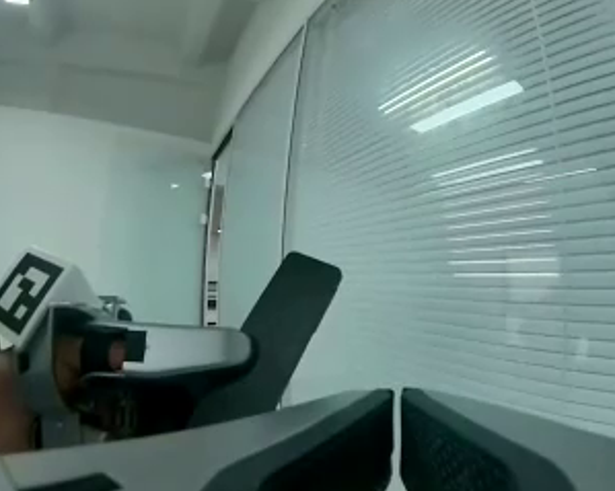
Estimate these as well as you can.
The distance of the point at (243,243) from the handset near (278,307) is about 121.2 centimeters.
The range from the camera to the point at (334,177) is 78.6 centimeters.
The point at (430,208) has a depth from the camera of 50.2 centimeters.
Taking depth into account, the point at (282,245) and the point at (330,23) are 75.4 centimeters apart.
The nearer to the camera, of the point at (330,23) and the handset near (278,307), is the handset near (278,307).
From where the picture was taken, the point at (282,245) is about 100.8 centimeters away.
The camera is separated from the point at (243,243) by 139.9 centimeters.
